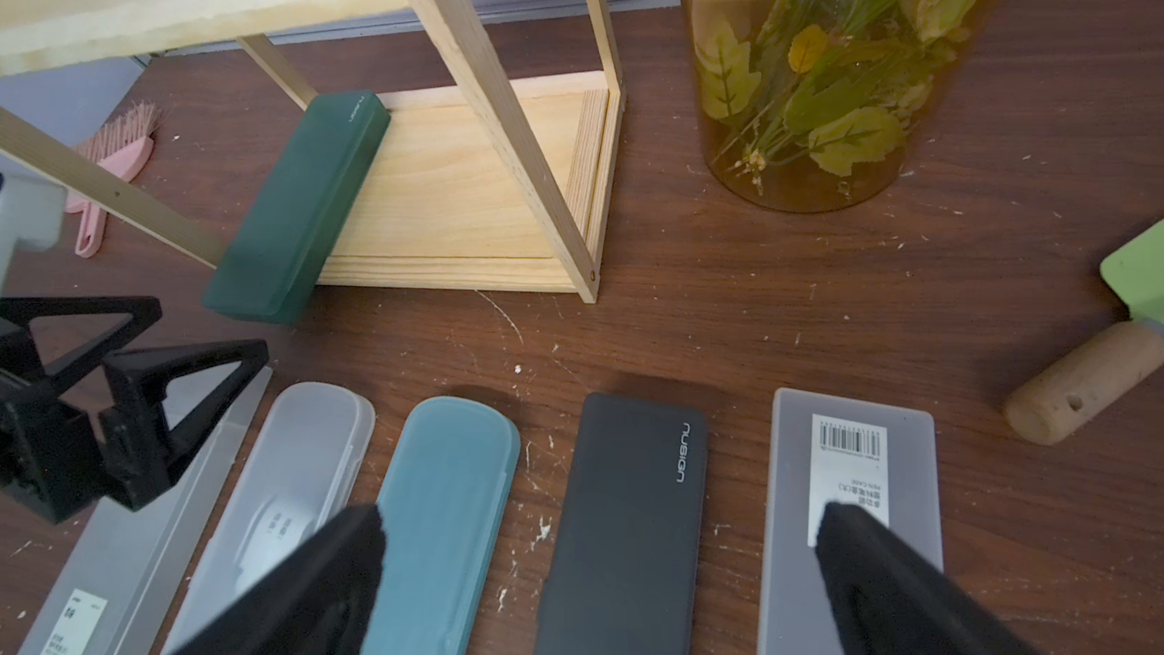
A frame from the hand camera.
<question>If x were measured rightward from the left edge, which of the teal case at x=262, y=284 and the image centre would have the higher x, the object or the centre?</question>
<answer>The centre.</answer>
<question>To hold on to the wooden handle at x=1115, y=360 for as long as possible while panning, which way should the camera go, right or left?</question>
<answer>Right.</answer>
